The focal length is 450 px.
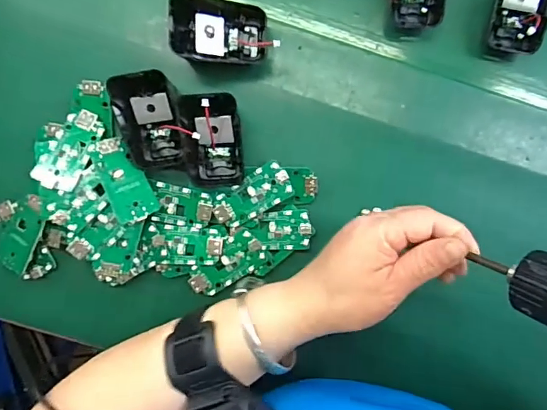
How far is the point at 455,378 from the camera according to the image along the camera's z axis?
0.354 m

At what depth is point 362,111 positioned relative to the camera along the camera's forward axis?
0.359m

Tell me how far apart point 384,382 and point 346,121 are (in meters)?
0.309

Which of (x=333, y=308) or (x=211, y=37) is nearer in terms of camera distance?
(x=333, y=308)

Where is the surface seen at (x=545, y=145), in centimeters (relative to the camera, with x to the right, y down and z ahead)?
(22.2, -4.9, 34.3)

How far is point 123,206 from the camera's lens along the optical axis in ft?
1.189

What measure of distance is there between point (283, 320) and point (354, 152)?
339 millimetres

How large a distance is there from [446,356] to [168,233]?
25.1 cm

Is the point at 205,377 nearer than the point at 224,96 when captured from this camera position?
Yes

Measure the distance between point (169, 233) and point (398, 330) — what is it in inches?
8.41

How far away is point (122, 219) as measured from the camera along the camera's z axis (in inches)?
14.27

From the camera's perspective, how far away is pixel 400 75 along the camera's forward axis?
360mm

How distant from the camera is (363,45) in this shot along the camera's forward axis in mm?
366

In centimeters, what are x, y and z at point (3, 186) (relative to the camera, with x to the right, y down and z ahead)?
(-22.9, -1.5, 42.0)

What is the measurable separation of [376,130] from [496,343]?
296mm

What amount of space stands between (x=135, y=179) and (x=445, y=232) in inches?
9.32

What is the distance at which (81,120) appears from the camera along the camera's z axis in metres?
0.372

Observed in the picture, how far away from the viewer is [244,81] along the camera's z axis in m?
0.375

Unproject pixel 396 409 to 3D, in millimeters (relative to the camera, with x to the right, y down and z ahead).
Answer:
(91, 152, 318)

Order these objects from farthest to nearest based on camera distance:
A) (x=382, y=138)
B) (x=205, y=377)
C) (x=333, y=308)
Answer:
(x=382, y=138) → (x=205, y=377) → (x=333, y=308)

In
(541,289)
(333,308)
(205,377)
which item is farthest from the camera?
(205,377)

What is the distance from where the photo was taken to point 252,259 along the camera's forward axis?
1.200ft
